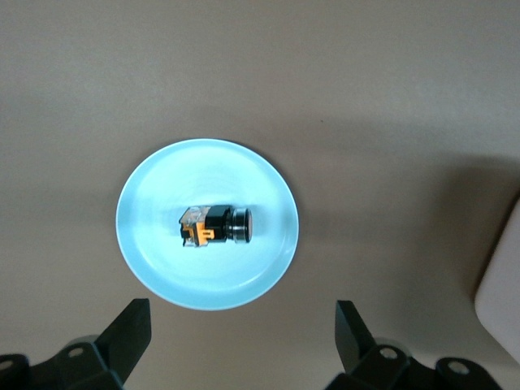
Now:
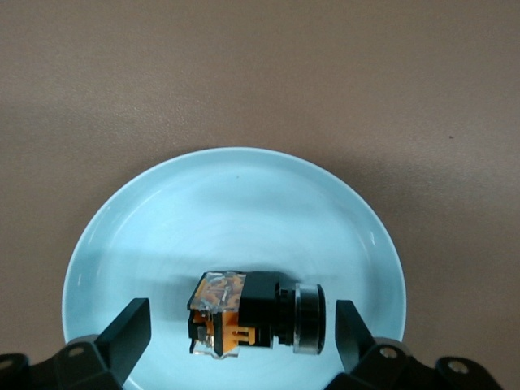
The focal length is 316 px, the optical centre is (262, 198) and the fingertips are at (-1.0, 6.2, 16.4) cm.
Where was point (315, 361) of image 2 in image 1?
[247, 246]
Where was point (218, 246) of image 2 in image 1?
[195, 192]
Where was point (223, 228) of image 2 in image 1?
[198, 182]
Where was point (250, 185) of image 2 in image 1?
[210, 158]
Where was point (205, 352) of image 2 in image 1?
[190, 245]
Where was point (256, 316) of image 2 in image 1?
[213, 224]
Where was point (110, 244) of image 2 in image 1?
[137, 194]
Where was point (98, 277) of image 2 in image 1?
[132, 211]
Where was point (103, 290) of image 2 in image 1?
[136, 216]
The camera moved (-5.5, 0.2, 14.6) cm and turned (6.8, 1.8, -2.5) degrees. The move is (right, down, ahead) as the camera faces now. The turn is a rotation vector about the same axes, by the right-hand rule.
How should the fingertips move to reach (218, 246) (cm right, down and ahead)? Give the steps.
In image 1: (195, 192)
Lens distortion: small
Corrected for the turn = (195, 192) rotated by (-6.8, -1.8, 2.5) degrees = (184, 227)
Shift in x = 184 - 218 = -34 px
Pixels from centre = 184 - 262 = -78 px
Depth = (focal length × move right - pixels from centre × move ahead) / shift = (316 × (-5.5) - (-78) × 14.6) / (-34) = (-1738 - (-1138.8)) / (-34) = -599.2 / (-34) = 17.6 cm
Right of the camera = (x - centre x) × depth / focal length = (218 - 262) × 17.6 / 316 = -2.5 cm
Down from the camera = (y - centre y) × depth / focal length = (246 - 198) × 17.6 / 316 = 2.7 cm
From the fingertips = (right, down, depth) - fingertips = (-2.5, 2.7, 17.6) - (-1.0, 6.2, 16.4) = (-1.5, -3.5, 1.2) cm
Between the fingers? no
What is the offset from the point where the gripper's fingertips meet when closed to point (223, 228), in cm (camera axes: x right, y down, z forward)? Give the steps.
In image 1: (198, 182)
Lens distortion: small
Corrected for the turn = (198, 182) rotated by (-6.8, -1.8, 2.5) degrees = (187, 217)
Shift in x = 187 - 223 = -36 px
Pixels from centre = 187 - 262 = -75 px
Depth = (focal length × move right - pixels from centre × move ahead) / shift = (316 × (-5.5) - (-75) × 14.6) / (-36) = (-1738 - (-1095)) / (-36) = -643 / (-36) = 17.9 cm
Right of the camera = (x - centre x) × depth / focal length = (223 - 262) × 17.9 / 316 = -2.2 cm
Down from the camera = (y - centre y) × depth / focal length = (228 - 198) × 17.9 / 316 = 1.7 cm
From the fingertips = (right, down, depth) - fingertips = (-2.2, 1.7, 17.9) - (-1.0, 6.2, 16.4) = (-1.2, -4.5, 1.5) cm
Between the fingers? no
